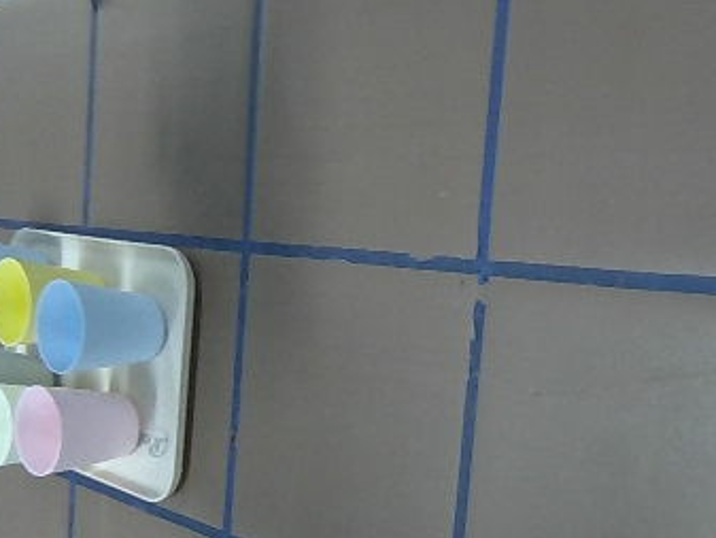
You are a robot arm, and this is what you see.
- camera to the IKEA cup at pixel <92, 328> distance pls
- ~79.0 cm
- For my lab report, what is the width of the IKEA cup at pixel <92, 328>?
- ~6.5 cm
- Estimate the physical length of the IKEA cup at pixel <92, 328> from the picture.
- ~10.1 cm
